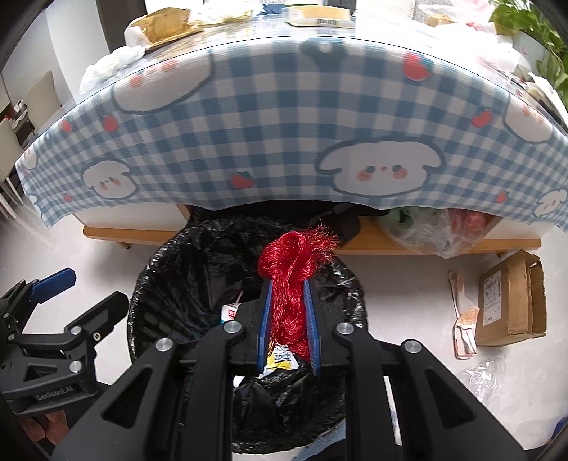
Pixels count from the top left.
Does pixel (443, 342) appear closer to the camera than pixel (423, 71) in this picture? no
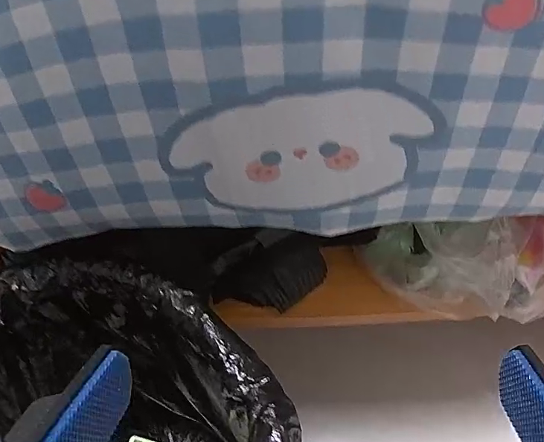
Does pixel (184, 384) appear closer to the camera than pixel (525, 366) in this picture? no
